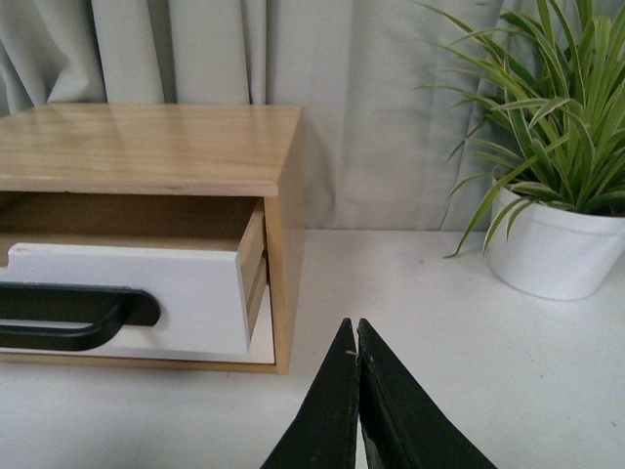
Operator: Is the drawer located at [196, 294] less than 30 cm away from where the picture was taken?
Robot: Yep.
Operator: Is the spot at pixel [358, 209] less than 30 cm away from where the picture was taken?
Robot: Nope.
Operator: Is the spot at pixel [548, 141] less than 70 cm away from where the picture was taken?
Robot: Yep.
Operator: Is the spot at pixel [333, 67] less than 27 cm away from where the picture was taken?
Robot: Nope.
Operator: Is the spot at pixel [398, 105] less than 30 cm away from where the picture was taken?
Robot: Nope.
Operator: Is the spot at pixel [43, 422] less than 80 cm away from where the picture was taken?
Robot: Yep.
